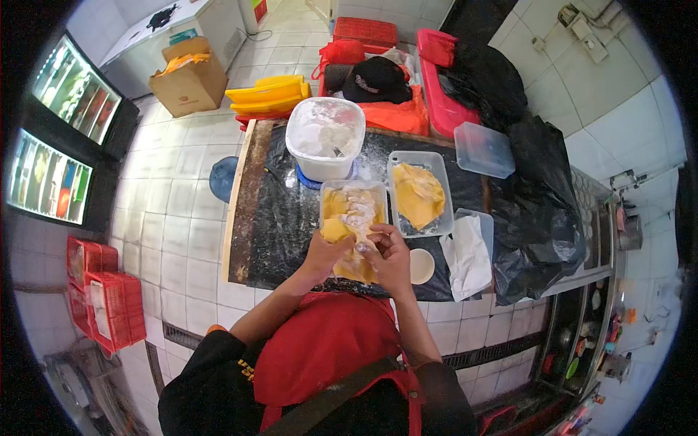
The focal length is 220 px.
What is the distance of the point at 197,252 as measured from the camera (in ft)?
4.40

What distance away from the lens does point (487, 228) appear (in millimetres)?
640

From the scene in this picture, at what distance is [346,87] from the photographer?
2.691 ft

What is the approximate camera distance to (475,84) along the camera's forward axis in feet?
2.23

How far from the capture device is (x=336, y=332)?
34.2 centimetres

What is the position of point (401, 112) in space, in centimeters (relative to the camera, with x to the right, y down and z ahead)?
(19.6, -41.2, 79.6)

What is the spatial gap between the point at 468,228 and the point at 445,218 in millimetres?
76

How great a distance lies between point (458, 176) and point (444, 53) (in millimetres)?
577

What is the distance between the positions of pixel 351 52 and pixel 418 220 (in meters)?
0.85

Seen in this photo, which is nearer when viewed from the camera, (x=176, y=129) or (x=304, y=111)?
(x=304, y=111)

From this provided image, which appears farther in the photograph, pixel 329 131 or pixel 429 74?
pixel 429 74

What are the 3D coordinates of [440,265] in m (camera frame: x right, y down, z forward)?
(0.259, 0.138, 0.603)

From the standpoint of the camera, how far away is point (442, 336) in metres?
1.42

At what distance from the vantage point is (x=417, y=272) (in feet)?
1.91

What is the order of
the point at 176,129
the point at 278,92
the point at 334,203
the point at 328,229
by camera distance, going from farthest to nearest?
the point at 176,129 > the point at 278,92 > the point at 334,203 > the point at 328,229

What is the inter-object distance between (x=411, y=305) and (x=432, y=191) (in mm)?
364

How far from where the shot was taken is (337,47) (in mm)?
829

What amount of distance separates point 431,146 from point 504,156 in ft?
0.91

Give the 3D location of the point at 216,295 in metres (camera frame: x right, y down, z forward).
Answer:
(-0.939, 0.542, 1.285)

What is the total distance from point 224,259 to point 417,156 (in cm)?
63.8

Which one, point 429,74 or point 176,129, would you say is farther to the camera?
point 176,129

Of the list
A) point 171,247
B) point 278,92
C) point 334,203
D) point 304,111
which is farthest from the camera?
point 171,247

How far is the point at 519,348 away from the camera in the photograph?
1464mm
